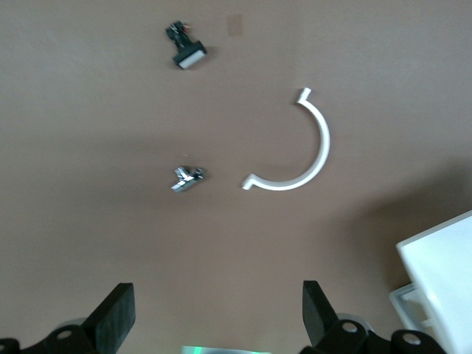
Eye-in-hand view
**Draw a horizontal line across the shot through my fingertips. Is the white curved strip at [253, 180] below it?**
no

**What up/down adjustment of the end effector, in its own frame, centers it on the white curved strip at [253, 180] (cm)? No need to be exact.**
up: 3cm

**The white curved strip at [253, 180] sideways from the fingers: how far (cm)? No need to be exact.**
right: 4cm

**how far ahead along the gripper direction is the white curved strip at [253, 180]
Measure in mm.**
about 333mm

